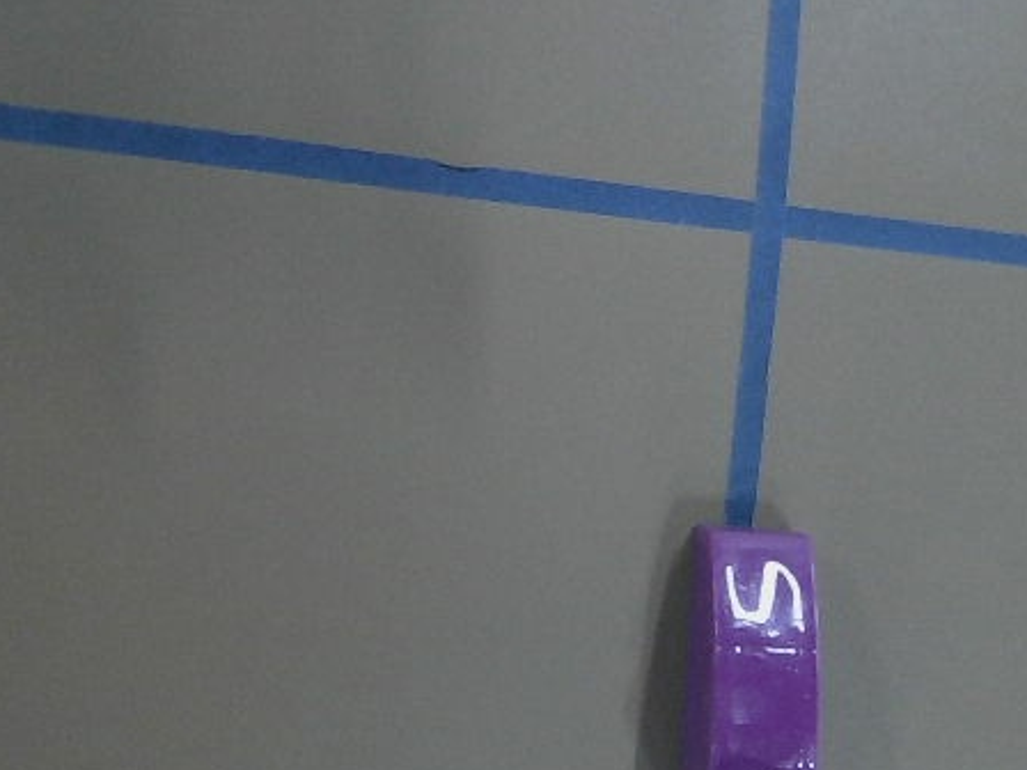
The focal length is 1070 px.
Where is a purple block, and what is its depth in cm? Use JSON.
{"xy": [753, 709], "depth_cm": 29.5}
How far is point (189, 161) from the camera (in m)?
0.306
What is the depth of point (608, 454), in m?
0.326
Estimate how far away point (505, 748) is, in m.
0.322
